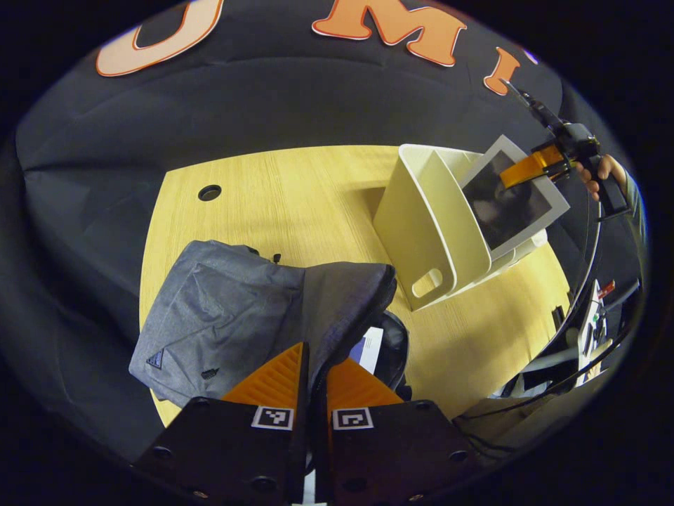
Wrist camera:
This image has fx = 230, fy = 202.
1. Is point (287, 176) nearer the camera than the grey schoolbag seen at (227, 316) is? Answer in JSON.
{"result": false}
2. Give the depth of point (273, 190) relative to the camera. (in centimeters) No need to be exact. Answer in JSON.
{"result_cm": 47}
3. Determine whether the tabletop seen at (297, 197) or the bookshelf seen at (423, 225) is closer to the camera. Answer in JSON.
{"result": "bookshelf"}
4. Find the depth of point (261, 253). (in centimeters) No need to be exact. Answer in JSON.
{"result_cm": 38}
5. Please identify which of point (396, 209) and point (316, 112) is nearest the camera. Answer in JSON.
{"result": "point (396, 209)"}
